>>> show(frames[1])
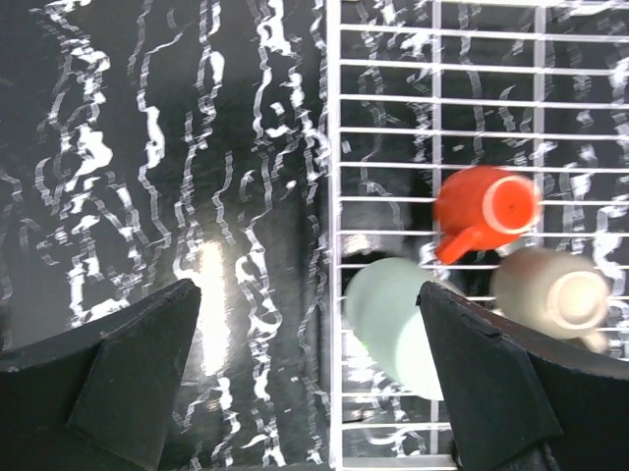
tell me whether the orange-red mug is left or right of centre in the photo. right
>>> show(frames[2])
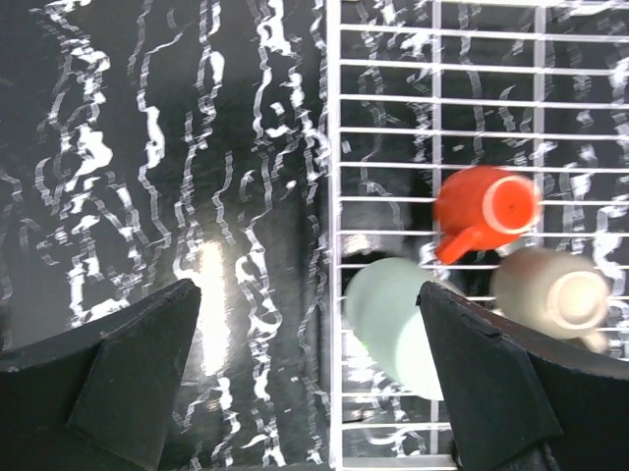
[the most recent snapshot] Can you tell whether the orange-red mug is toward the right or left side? right
